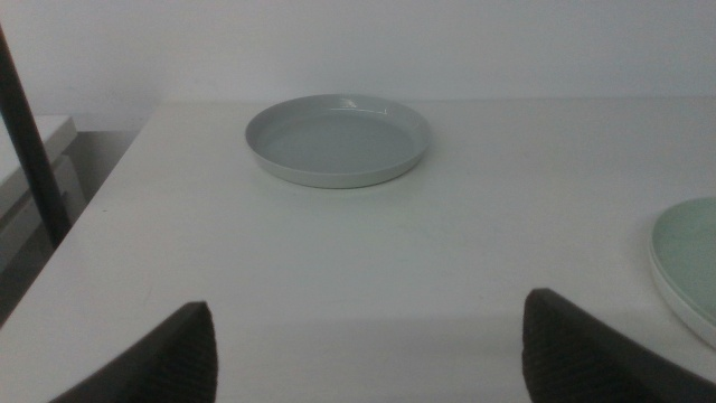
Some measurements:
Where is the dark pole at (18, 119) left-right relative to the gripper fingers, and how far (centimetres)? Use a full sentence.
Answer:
With respect to the gripper tips, the lateral displacement of the dark pole at (18, 119) is 24.5 centimetres to the left.
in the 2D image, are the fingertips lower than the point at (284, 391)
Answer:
No.
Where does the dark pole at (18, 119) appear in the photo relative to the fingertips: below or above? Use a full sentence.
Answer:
The dark pole at (18, 119) appears above the fingertips in the photo.
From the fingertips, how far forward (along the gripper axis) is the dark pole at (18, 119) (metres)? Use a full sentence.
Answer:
Along the gripper's pointing direction, the dark pole at (18, 119) lies ahead of the fingertips by 0.258 metres.
